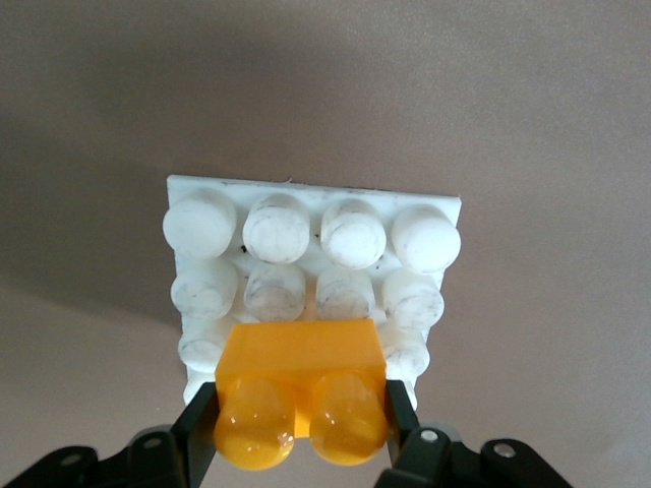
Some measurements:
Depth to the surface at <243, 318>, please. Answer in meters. 0.197 m, roughly.
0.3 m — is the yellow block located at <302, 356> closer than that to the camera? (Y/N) Y
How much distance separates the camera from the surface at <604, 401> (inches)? 9.9 in.
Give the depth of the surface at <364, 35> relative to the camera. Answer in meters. 0.150 m or so.
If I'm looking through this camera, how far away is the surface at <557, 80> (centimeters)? It's about 16.0 cm away.
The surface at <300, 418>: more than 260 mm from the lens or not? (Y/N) N
